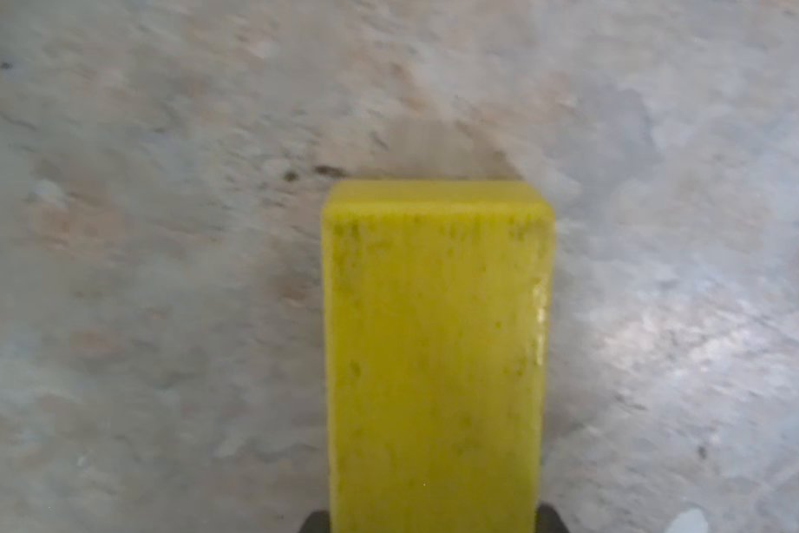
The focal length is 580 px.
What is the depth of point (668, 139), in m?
0.079
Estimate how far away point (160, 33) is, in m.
0.077
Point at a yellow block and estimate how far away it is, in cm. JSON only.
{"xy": [426, 406], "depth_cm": 7.4}
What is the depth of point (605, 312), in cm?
8.5
